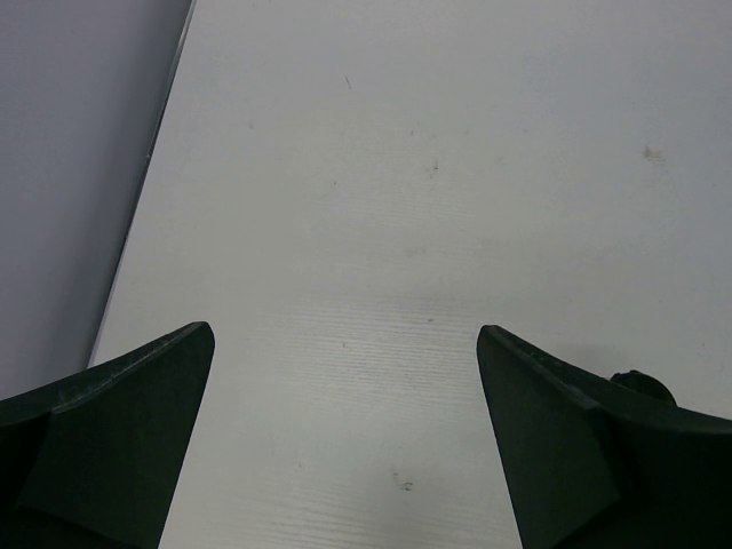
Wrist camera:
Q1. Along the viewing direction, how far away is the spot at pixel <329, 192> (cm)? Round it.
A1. around 42 cm

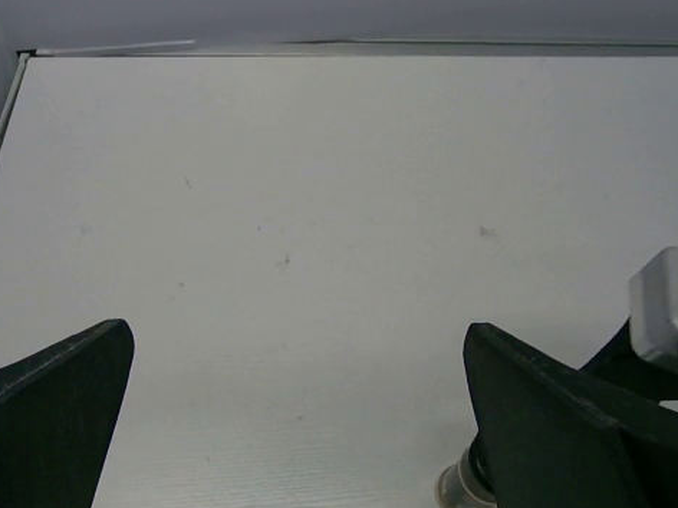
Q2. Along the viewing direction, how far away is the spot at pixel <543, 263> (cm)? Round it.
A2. around 52 cm

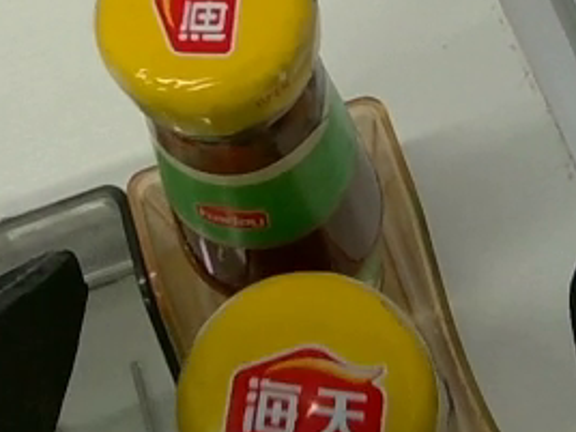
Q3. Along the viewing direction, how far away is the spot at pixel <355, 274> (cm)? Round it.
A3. around 20 cm

